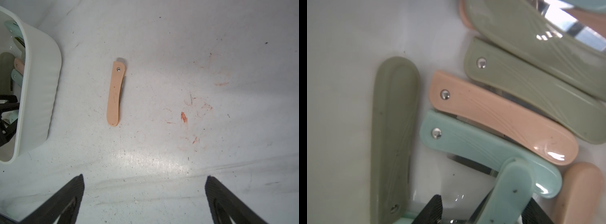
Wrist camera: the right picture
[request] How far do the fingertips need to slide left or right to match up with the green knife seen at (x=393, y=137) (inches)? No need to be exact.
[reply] left 2
